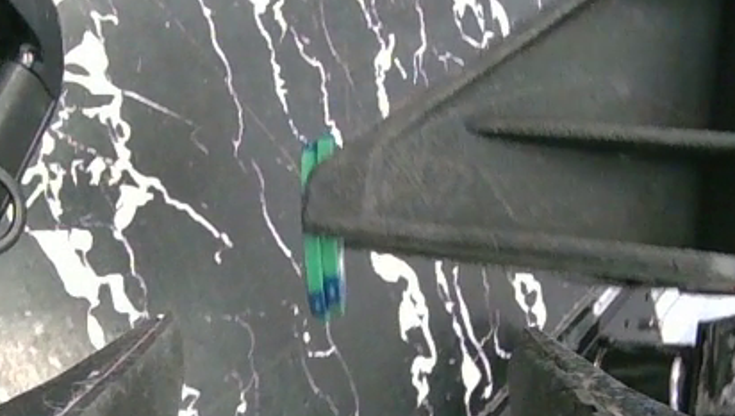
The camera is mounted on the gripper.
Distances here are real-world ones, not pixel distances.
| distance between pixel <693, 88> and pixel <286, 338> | 0.219 meters |
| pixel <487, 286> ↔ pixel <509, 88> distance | 0.302 meters |
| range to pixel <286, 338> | 0.328 meters |
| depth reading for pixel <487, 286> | 0.441 meters |
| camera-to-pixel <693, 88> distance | 0.148 meters |
